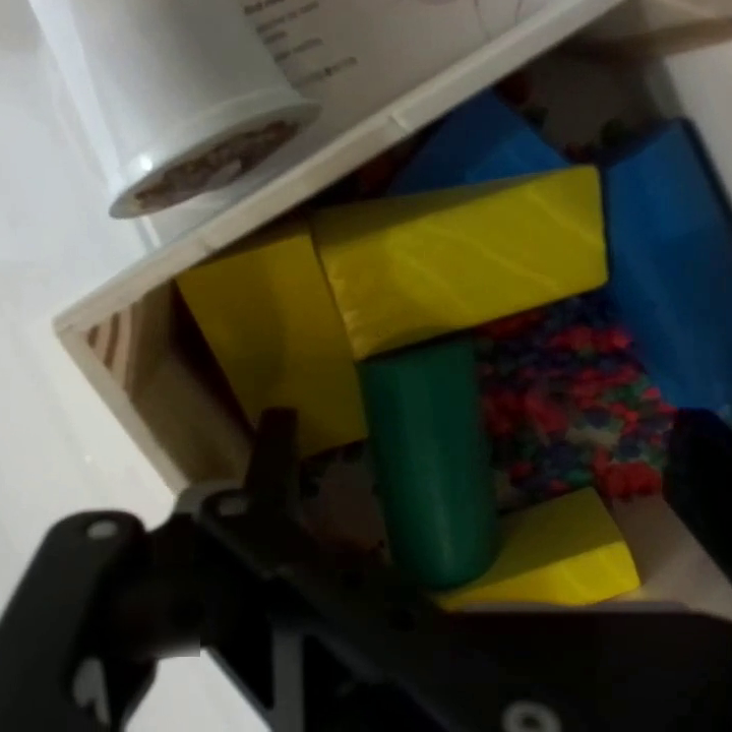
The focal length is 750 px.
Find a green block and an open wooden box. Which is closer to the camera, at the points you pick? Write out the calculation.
Green block: at (432, 462), depth ≈ 17.6 cm
Open wooden box: at (122, 296), depth ≈ 13.4 cm
Compare the depths: 13.4 < 17.6
Closer to the camera: open wooden box
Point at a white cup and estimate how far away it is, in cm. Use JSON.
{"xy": [183, 102], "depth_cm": 14.0}
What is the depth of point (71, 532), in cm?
10.9
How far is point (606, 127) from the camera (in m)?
0.183
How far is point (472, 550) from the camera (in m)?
0.184
